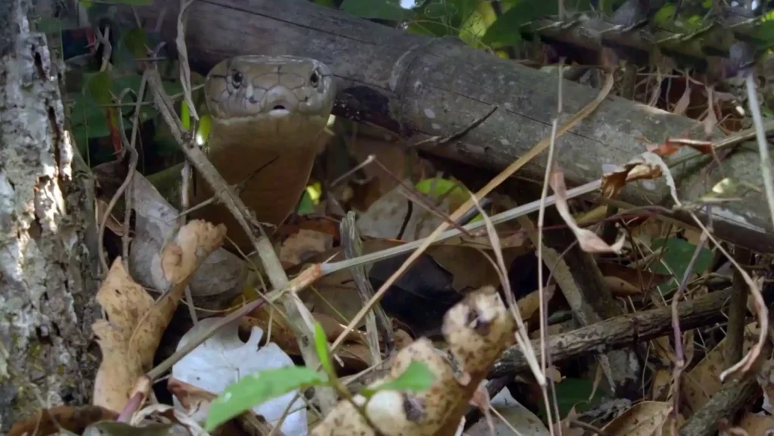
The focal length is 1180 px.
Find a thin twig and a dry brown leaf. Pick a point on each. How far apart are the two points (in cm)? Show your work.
Thin twig: at (258, 243), depth ~ 47.3 cm
Dry brown leaf: at (142, 312), depth ~ 45.8 cm
Difference in the image plane ~ 5.1 cm
Depth difference = 47.3 - 45.8 = 1.5 cm
Distance = sqrt(difference in the image plane**2 + depth difference**2) = sqrt(5.1**2 + 1.5**2) = 5.3 cm
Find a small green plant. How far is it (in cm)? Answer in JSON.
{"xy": [303, 380], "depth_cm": 31.9}
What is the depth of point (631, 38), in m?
0.51
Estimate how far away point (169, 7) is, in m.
0.61
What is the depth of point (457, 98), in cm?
54.8
